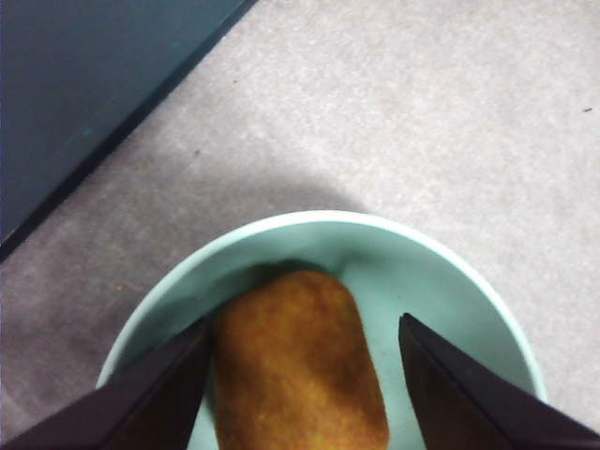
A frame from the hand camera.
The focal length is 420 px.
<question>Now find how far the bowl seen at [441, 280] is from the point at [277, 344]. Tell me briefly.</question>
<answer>It's about 5cm.</answer>
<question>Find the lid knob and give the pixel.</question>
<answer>No lid knob in view, so I can't say.</answer>
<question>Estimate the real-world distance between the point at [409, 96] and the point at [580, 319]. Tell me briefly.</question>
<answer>Looks like 12cm.</answer>
